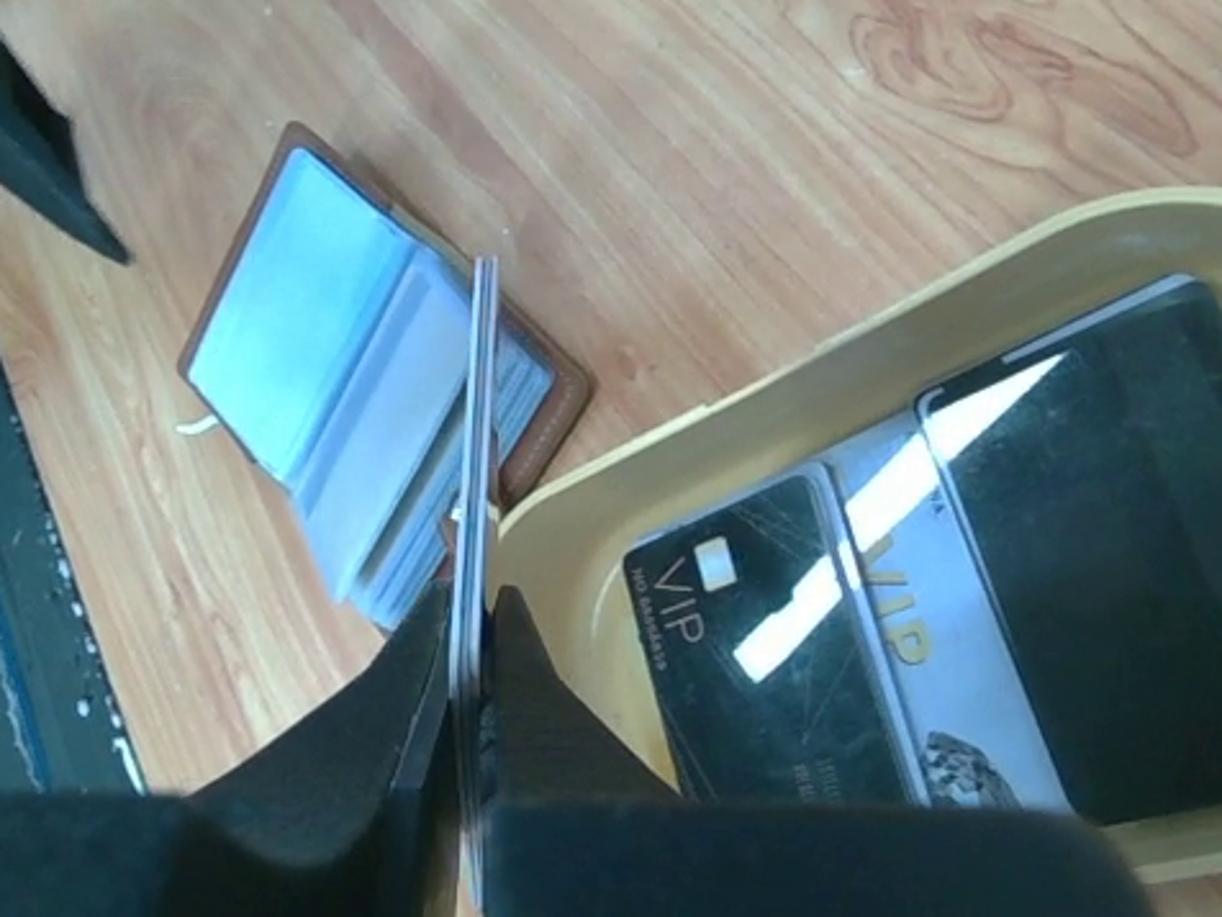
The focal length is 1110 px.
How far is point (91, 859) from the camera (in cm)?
3.3
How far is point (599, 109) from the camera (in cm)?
30.7
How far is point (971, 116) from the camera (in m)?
0.236
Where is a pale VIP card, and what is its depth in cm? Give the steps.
Position in the image: (956, 681)
Endpoints: (886, 648), (992, 608)
Size in pixels = sqrt((992 - 886)^2 + (648 - 608)^2) = 113 px
Real size: about 2.2 cm
Depth = focal length * real size / size in pixels = 1110 * 2.2 / 113 = 21.6 cm
